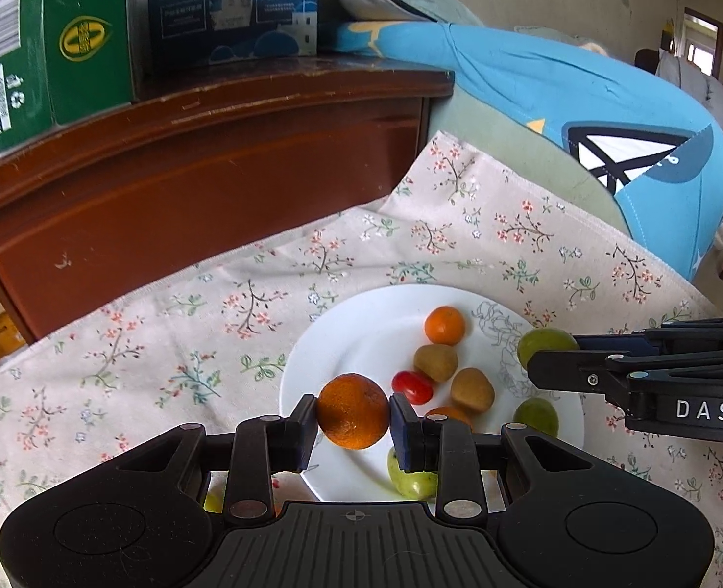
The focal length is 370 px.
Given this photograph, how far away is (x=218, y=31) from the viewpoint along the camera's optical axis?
36.3cm

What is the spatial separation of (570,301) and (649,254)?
92mm

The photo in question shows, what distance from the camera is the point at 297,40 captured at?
1.302 ft

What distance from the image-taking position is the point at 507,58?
273 mm

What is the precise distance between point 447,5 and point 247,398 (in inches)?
19.67

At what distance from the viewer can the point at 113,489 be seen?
5.4cm

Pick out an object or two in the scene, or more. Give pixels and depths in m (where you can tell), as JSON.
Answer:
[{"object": "small red tomato", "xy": [412, 388]}, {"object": "round orange mandarin", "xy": [353, 411], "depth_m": 0.135}, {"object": "white round ceramic plate", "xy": [356, 329], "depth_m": 0.262}, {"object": "brown kiwis", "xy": [435, 362], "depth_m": 0.225}]

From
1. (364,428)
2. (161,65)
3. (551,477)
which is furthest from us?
(161,65)

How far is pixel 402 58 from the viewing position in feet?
1.229

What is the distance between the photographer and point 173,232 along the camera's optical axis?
27.0 cm

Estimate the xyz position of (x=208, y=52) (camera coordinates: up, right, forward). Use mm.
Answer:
(326, -201, 381)

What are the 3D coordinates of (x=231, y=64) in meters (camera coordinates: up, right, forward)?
(0.281, -0.156, 0.362)

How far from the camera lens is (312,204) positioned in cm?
34.7

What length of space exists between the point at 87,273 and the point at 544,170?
15.93 inches

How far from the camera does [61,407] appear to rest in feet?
0.639

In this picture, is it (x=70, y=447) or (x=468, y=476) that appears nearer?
(x=468, y=476)

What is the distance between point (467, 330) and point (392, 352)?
0.063m

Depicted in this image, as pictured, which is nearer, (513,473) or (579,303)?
(513,473)
